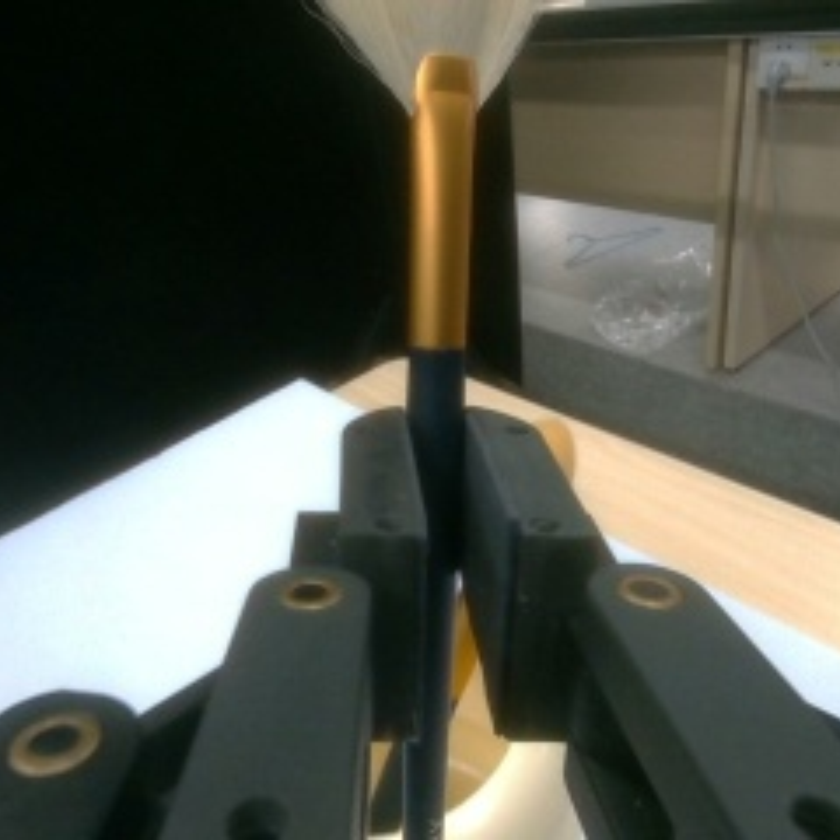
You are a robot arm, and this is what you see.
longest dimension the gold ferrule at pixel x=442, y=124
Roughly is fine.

approximately 32 mm

